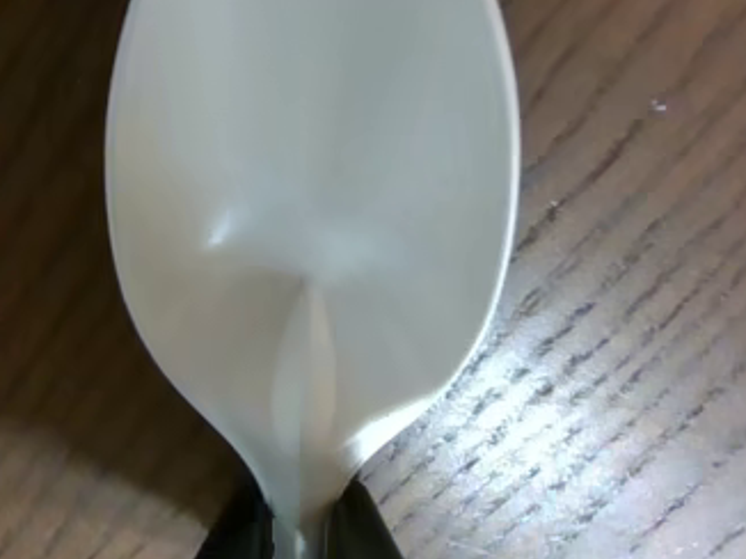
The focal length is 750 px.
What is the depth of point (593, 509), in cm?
9.5
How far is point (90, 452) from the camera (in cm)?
8.9
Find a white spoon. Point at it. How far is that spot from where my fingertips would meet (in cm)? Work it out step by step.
Where the fingertips would meet: pixel (291, 545), depth ≈ 9.5 cm
White spoon: pixel (312, 115), depth ≈ 7.3 cm
Forward = object depth - fingertip depth = 7.3 - 9.5 = -2.2 cm
Right of the fingertips ≈ 0.2 cm
Down from the fingertips ≈ -5.0 cm
Total distance = sqrt(forward^2 + right^2 + down^2) = sqrt((-2.2)^2 + 0.2^2 + (-5.0)^2) = 5.5 cm
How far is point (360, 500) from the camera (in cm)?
8.7
